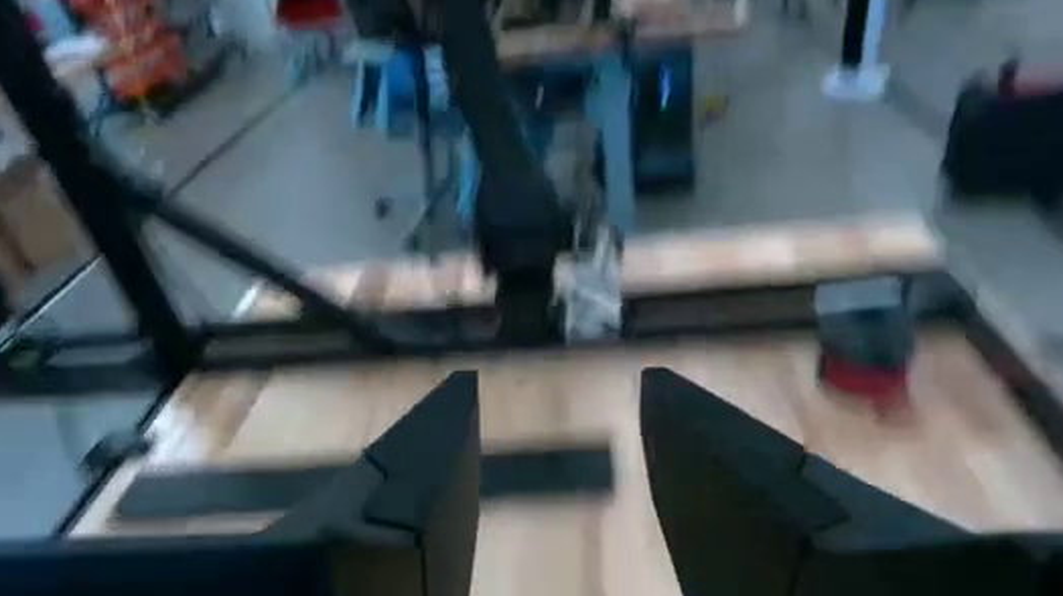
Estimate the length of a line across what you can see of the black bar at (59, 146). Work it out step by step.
Physical size ≈ 4.0 cm
Endpoints: (42, 157), (84, 132)
Size in the image = √((84 - 42)² + (157 - 132)²) = 49 px
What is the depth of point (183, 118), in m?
4.21
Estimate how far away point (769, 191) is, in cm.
250.3
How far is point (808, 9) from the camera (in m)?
4.58
